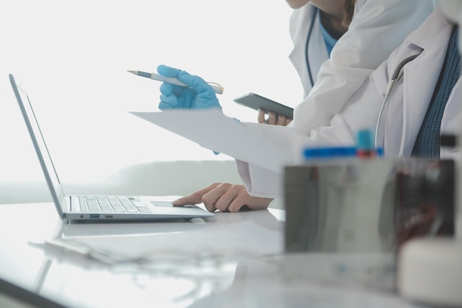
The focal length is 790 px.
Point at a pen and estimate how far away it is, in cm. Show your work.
Pixel: (173, 80)
Edges: (127, 71), (222, 89)
Span in pixels = √((222 − 127)² + (89 − 71)²) = 97 px
True span ≈ 15.7 cm
Distance = focal length × true span ÷ span in pixels = 790 × 15.7 ÷ 97 = 127.9 cm
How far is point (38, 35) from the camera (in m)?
1.93
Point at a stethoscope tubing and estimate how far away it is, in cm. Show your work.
Pixel: (307, 46)
Edges: (311, 86), (314, 7)
Span in pixels = √((314 − 311)² + (86 − 7)²) = 79 px
True span ≈ 17.2 cm
Distance = focal length × true span ÷ span in pixels = 790 × 17.2 ÷ 79 = 172.0 cm
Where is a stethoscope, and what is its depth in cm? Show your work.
Pixel: (388, 91)
Edges: (374, 145), (410, 55)
Span in pixels = √((410 − 374)² + (145 − 55)²) = 97 px
True span ≈ 14.7 cm
Distance = focal length × true span ÷ span in pixels = 790 × 14.7 ÷ 97 = 119.7 cm
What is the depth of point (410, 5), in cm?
139.0
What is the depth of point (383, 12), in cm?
136.6
